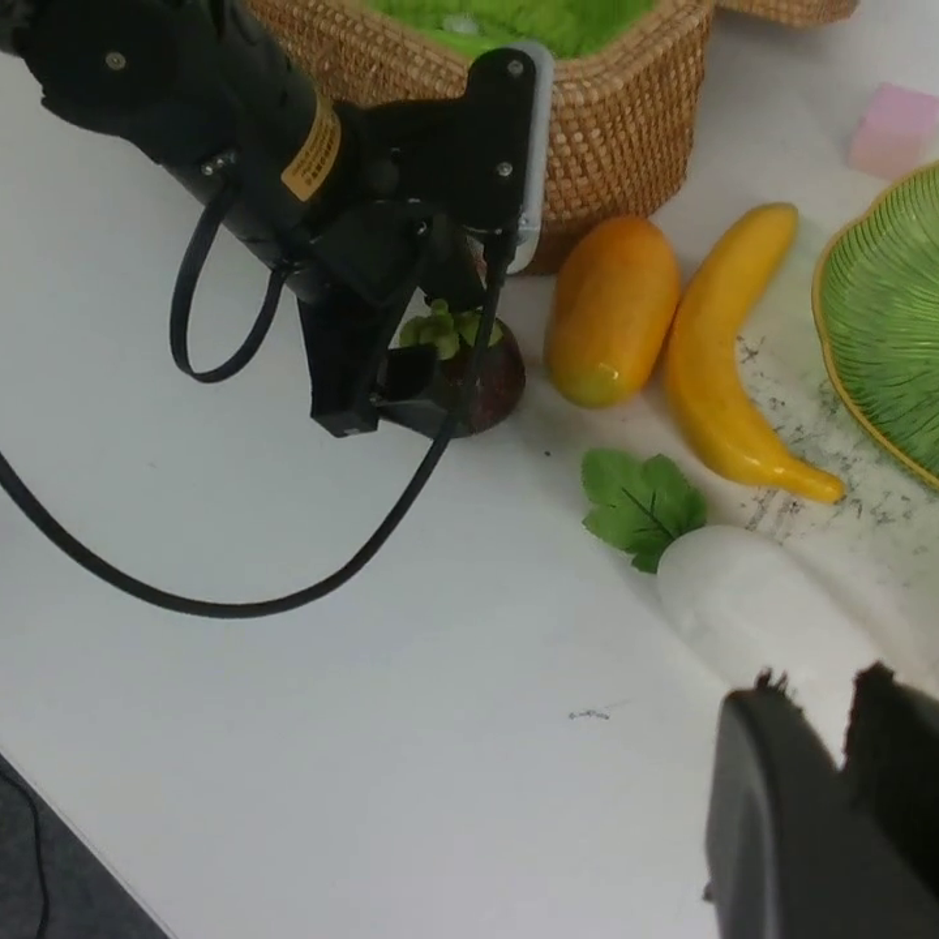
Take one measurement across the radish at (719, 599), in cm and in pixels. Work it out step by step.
True size ~ 5.4 cm
Endpoints: (685, 642), (768, 540)
Size in the image = sqrt((768 - 685)**2 + (642 - 540)**2) = 132 px
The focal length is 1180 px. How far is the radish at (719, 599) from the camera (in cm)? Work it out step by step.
Depth = focal length * true size / size in the image = 1180 * 5.4 / 132 = 48.3 cm
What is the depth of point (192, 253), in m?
0.426
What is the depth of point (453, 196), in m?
0.431
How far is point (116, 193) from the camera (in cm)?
73.5
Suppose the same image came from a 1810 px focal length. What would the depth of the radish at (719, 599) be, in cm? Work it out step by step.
Depth = focal length * true size / size in the image = 1810 * 5.4 / 132 = 74.0 cm
